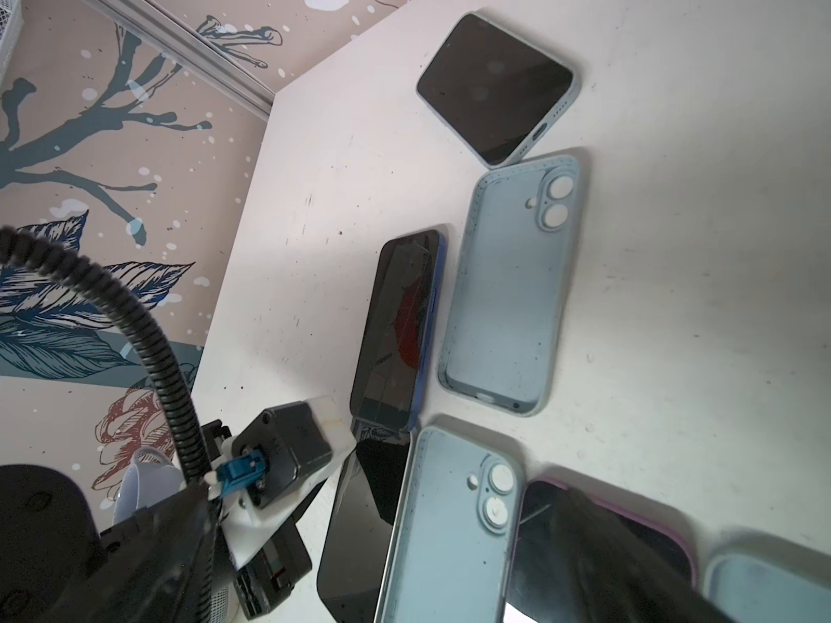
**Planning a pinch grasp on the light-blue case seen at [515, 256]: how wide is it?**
Around 7.6 cm across.

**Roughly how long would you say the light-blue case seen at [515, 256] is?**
Approximately 15.3 cm.

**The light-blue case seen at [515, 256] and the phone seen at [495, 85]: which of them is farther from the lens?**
Farther: the phone

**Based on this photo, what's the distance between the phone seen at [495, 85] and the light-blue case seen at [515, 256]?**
Close to 13.1 cm.

